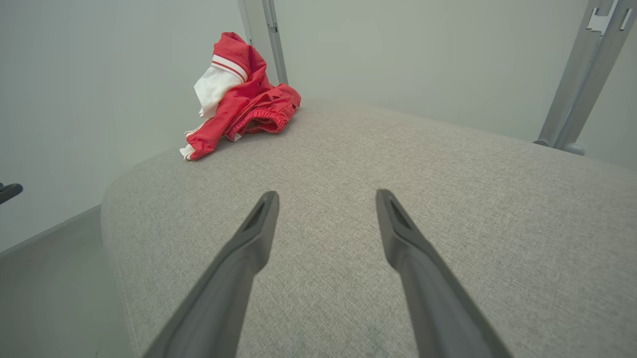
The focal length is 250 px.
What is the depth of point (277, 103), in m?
0.424
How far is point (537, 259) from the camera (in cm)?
17.5
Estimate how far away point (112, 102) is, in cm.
76.5
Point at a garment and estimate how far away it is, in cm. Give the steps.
Location: (249, 106)
Endpoints: (196, 159), (265, 63)
Size in pixels = √((265 − 196)² + (159 − 63)²) = 118 px
Physical size ≈ 20.7 cm
Depth = focal length × physical size ÷ size in pixels = 250 × 20.7 ÷ 118 = 43.9 cm
